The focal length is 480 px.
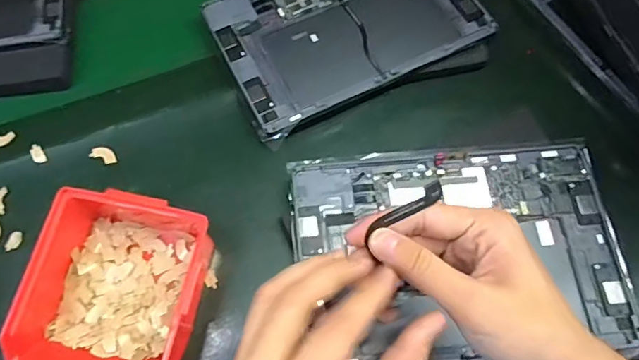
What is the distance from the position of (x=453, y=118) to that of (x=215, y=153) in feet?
0.767

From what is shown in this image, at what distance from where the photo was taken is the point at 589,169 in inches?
16.82

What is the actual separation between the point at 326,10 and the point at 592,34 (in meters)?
0.265

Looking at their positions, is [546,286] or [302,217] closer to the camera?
[546,286]

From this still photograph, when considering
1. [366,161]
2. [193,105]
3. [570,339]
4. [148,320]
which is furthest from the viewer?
[193,105]

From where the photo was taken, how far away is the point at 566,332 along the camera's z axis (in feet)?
0.858

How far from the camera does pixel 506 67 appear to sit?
19.27 inches

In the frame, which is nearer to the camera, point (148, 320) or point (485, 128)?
point (148, 320)

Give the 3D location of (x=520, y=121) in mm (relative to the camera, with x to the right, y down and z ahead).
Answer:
(186, -55, 455)

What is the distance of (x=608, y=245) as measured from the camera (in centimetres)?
40.5

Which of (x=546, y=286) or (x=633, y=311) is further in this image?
(x=633, y=311)

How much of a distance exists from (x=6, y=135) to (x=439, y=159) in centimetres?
40.0

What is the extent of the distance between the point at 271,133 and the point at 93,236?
17.9cm

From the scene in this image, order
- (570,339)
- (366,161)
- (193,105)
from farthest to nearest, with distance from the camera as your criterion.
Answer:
(193,105), (366,161), (570,339)

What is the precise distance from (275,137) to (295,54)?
9.5 cm

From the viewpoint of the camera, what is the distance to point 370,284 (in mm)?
247

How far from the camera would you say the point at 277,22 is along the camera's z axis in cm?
47.5

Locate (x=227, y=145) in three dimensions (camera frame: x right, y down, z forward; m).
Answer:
(-0.089, -0.034, 0.452)

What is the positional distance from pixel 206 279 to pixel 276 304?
0.589ft

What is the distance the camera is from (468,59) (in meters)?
0.475

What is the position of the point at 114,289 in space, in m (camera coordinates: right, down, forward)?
(-0.170, 0.090, 0.386)

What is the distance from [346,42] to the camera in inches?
18.53

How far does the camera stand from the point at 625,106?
470 mm
